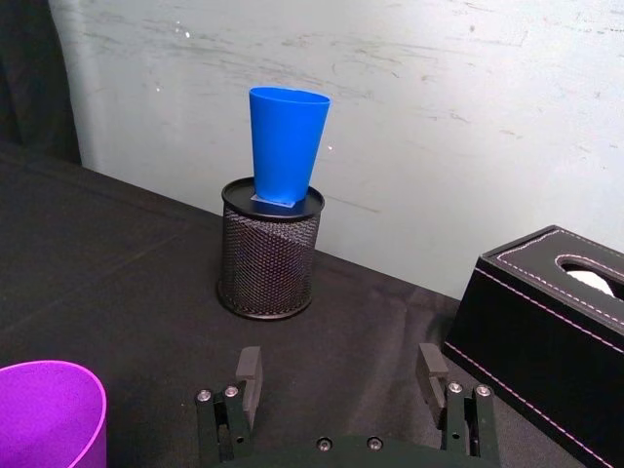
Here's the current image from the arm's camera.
What is the distance between the camera and the point at (351, 357)? No need to be exact.
Estimated at 300mm.
What distance separates the point at (346, 23) from the camera? No need to be exact.
I'd say 580mm.
Need depth of the point at (58, 265) from the camera. No need to be exact.
Roughly 355mm from the viewpoint.
quick q: the point at (423, 240) farther from cam than the point at (574, 402)? Answer yes or no.
yes
Which sits further from the lens, the point at (421, 300) or the point at (236, 120)?
The point at (236, 120) lies farther out.
Kindly provide the distance between the point at (236, 120) and the point at (351, 357). No need to be exact.
Just about 569mm.
